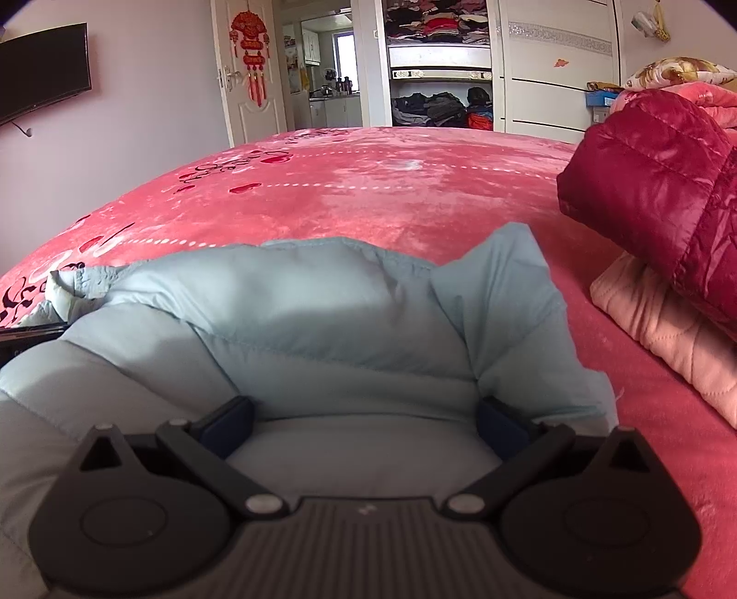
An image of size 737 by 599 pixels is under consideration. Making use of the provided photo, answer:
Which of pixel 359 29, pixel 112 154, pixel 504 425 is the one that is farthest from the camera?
pixel 359 29

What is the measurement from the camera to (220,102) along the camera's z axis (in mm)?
1946

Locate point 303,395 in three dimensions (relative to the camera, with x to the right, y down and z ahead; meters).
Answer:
(-0.025, 0.028, 0.129)

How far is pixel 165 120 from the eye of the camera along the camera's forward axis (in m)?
1.569

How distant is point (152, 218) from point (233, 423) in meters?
0.484

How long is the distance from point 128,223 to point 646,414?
680 millimetres

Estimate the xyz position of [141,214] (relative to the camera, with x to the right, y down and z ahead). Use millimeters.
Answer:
(-393, -187, 479)

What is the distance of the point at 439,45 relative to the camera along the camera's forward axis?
1.714 meters

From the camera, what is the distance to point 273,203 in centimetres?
40.8

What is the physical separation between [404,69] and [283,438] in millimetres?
2498

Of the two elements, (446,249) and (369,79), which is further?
(369,79)

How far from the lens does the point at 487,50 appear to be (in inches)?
64.51

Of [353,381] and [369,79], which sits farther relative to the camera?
[369,79]

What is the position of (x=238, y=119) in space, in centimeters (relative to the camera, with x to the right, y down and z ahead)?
(-98.2, -152.7, 212.6)

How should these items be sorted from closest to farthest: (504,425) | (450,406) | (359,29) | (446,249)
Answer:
1. (504,425)
2. (450,406)
3. (446,249)
4. (359,29)

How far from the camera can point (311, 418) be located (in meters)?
0.129

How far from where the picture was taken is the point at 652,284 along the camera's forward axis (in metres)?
0.165

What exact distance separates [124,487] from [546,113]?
2.510 metres

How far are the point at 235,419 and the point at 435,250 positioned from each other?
0.708 ft

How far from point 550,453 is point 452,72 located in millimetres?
2503

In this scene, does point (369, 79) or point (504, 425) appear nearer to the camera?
point (504, 425)

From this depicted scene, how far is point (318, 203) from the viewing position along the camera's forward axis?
1.293 feet

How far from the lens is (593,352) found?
0.589ft
